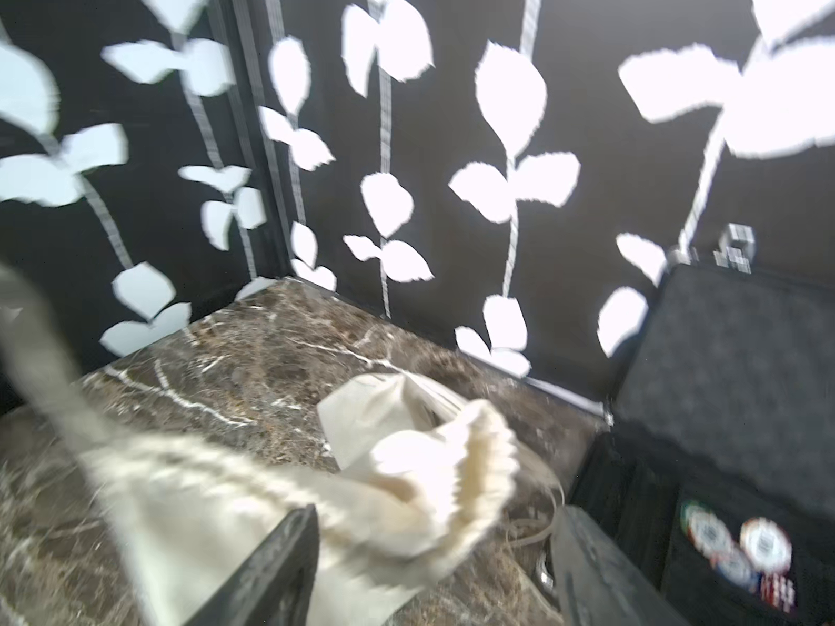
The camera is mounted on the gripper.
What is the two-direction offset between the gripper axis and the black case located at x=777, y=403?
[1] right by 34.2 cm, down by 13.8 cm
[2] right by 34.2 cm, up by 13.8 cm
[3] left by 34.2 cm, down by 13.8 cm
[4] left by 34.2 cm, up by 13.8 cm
1

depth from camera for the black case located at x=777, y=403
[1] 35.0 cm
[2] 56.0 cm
1

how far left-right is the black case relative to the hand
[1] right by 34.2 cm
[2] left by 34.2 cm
1

